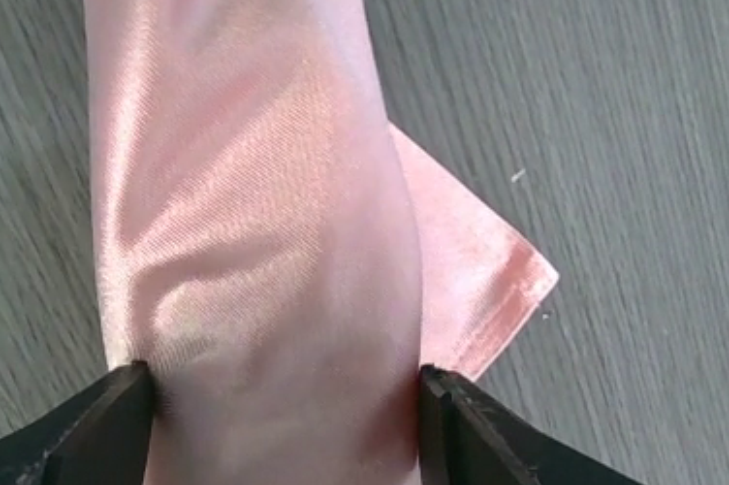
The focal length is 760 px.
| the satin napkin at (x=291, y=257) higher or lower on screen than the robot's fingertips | higher |
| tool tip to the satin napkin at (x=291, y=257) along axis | 9 millimeters |
